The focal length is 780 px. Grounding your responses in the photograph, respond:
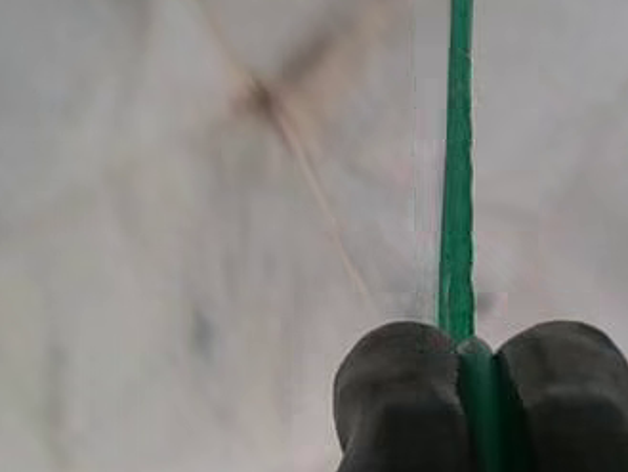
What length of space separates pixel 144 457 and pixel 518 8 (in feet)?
1.71

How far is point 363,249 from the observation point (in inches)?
25.61

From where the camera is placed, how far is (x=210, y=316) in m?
0.70

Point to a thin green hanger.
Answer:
[459,113]

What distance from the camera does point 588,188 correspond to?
0.58m

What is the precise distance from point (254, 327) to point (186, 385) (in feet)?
0.30

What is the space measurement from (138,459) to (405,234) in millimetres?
345

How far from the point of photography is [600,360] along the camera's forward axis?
84 mm

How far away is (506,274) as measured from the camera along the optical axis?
0.61 m

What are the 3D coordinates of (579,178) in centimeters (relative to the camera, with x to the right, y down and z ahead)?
(20.6, -4.5, 58.5)

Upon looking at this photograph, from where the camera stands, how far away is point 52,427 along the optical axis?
795 mm

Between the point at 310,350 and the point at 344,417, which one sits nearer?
the point at 344,417

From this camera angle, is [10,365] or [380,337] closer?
[380,337]

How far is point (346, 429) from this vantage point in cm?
8.2

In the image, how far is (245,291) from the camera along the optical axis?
691mm

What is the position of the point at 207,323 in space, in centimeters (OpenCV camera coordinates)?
(-9.4, 8.0, 70.7)

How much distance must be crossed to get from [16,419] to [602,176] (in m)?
0.62

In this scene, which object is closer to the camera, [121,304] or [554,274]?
[554,274]
